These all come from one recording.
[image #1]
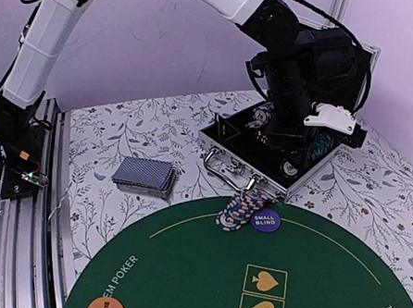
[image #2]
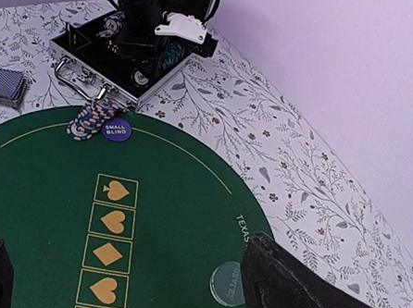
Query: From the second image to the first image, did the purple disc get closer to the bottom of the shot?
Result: yes
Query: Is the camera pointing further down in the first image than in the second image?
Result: no
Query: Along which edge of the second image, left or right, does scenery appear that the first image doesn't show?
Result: right
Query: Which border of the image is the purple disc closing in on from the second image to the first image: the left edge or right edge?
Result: right edge
